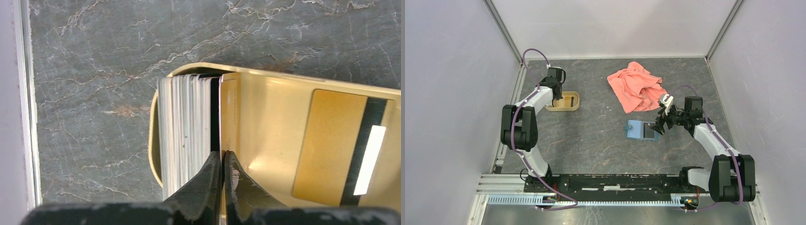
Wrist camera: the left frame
With the gripper as reference, the credit cards located at (185, 131) sits to the left.
